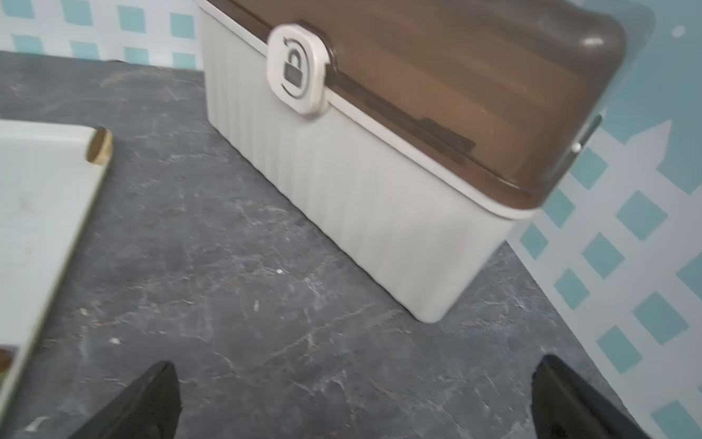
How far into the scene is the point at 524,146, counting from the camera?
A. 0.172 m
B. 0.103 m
A.
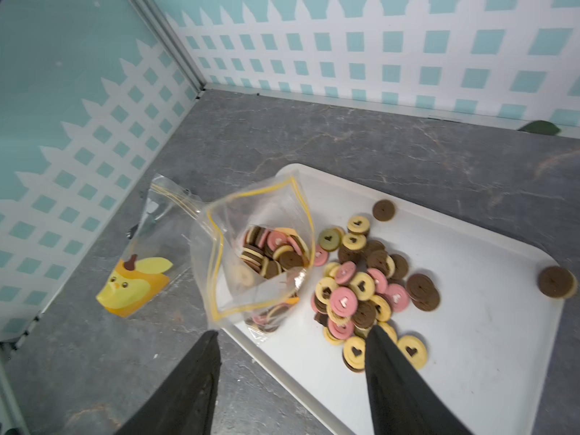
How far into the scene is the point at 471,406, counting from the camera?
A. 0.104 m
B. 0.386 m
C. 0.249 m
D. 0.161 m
C.
